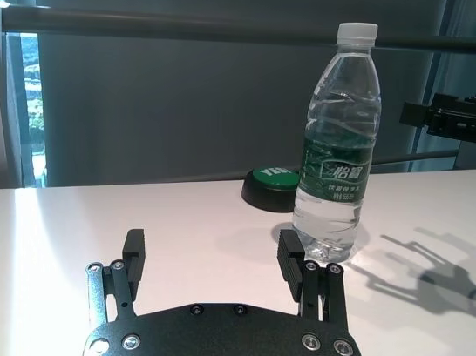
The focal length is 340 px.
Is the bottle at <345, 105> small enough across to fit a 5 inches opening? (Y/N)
Y

